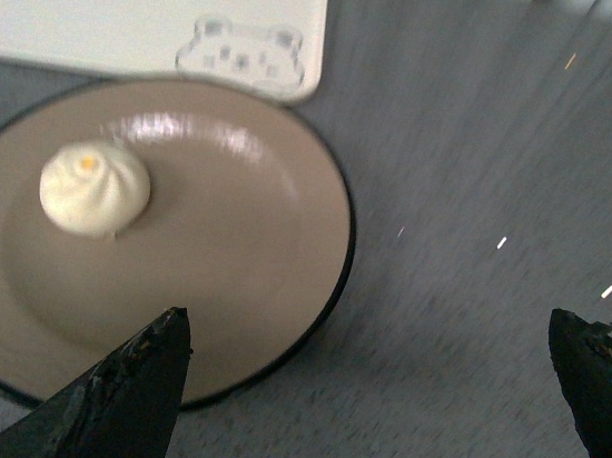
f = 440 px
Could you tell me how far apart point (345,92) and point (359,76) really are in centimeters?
3.1cm
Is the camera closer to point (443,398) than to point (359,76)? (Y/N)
Y
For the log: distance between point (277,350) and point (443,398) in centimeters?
10.8cm
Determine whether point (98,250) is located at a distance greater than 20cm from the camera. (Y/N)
Y
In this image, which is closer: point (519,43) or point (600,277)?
point (600,277)
